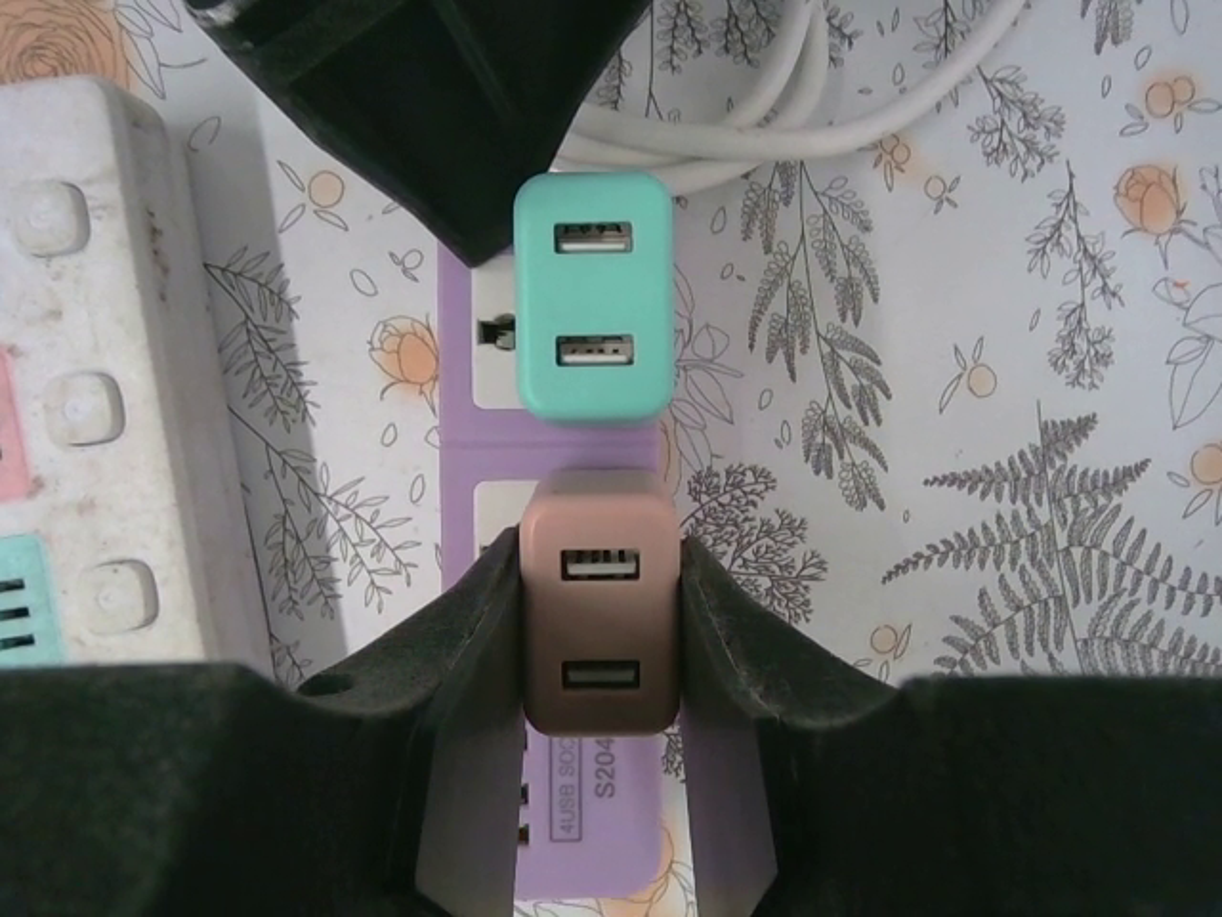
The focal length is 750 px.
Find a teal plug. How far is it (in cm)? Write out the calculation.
Pixel: (594, 295)
Endpoints: (591, 172), (596, 423)
Size in the image = √((596 − 591)² + (423 − 172)²) = 251 px
Physical size ≈ 4.0 cm
Distance = focal length × physical size / size in the image = 750 × 4.0 / 251 = 12.0 cm
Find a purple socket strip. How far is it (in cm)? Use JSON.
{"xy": [461, 383], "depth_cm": 16.5}
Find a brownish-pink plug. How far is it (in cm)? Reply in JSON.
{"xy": [596, 633], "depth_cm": 9.3}
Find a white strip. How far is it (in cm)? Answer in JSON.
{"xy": [96, 383], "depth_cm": 16.1}
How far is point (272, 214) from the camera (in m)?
0.193
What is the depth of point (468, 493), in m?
0.166
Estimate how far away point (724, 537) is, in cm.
19.9
